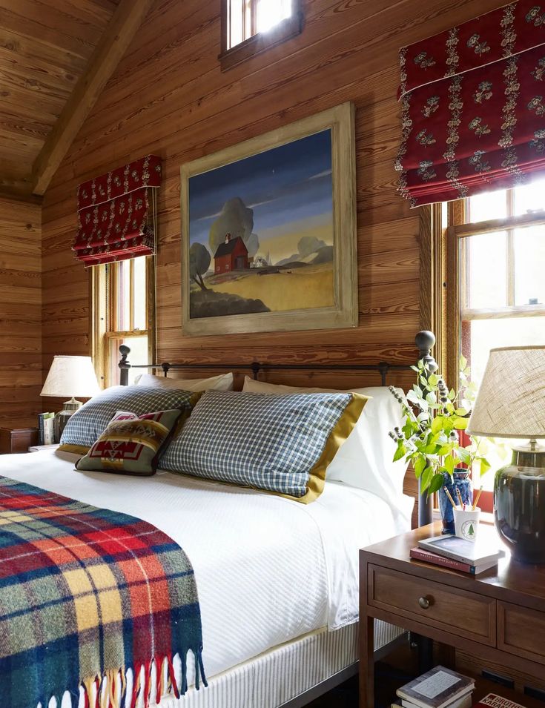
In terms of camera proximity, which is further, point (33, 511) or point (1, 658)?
point (33, 511)

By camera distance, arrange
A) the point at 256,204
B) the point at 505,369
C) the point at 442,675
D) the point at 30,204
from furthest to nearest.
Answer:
the point at 30,204 → the point at 256,204 → the point at 442,675 → the point at 505,369

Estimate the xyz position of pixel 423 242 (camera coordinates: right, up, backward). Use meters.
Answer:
(0.57, 0.42, -2.40)

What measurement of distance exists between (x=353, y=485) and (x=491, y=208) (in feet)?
3.63

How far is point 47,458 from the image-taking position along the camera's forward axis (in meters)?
2.84

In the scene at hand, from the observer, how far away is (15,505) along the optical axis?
1872 mm

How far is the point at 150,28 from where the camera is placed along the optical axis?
380 cm

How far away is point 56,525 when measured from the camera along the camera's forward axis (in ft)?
5.36

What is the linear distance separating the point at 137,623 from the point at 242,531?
1.28ft

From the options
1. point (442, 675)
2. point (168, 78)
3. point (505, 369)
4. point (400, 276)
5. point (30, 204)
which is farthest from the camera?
point (30, 204)

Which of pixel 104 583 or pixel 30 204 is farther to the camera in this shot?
pixel 30 204

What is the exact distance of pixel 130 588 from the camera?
141 cm

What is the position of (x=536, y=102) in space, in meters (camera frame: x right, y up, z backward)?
(0.84, 0.80, -2.02)

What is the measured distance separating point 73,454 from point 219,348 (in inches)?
34.8

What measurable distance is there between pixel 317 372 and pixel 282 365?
18 centimetres

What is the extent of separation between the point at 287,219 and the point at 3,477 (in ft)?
5.23

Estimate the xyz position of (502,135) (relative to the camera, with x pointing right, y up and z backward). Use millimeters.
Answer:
(757, 720, -2096)

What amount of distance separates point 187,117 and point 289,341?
1.47 m

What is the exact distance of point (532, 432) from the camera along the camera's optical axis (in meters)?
1.49

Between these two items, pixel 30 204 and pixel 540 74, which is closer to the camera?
pixel 540 74

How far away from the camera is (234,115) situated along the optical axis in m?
3.21

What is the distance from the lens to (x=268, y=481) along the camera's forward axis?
2055 millimetres

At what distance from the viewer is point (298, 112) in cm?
288
